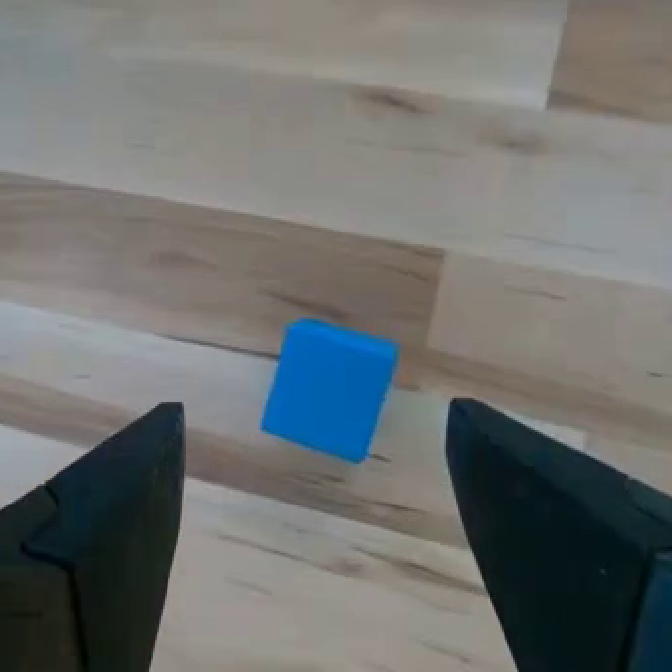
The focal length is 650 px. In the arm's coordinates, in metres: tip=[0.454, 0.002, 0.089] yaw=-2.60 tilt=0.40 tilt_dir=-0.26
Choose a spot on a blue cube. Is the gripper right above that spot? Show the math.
Blue cube: at (336, 367)
Spot straight below the gripper: (369, 371)
Offset right in the image ≈ -0.009 m
Offset up in the image ≈ 0.001 m
Image right, in the arm's axes = (cos(yaw), sin(yaw)) = (cos(-2.60), sin(-2.60)) = (-0.857, -0.516)
Image up, in the arm's axes = (-sin(yaw), cos(yaw)) = (0.516, -0.857)
Move = offset right · image right + offset up · image up = -0.009 · (-0.857, -0.516) + 0.001 · (0.516, -0.857) = (0.008, 0.004) m
Goal = tip + move = (0.454, 0.002) + (0.008, 0.004) = (0.462, 0.006) m
Distance to move = √(0.008² + 0.004²) = 0.009 m
Lined up (within 0.02 m)? 0.009 < 0.02, so yes
